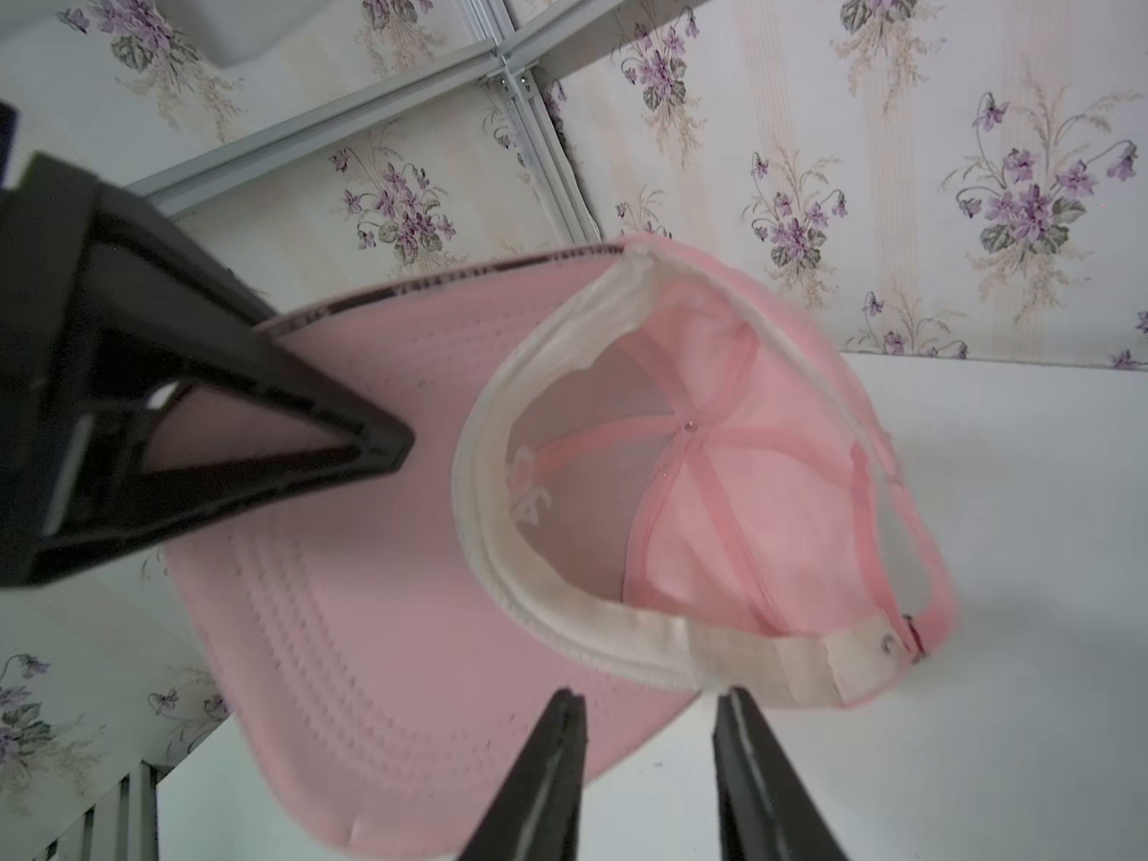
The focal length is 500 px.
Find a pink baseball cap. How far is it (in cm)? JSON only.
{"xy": [371, 628], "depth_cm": 16.4}
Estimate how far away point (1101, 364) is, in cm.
43.0
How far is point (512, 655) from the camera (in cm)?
18.2
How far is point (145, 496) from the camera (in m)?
0.111
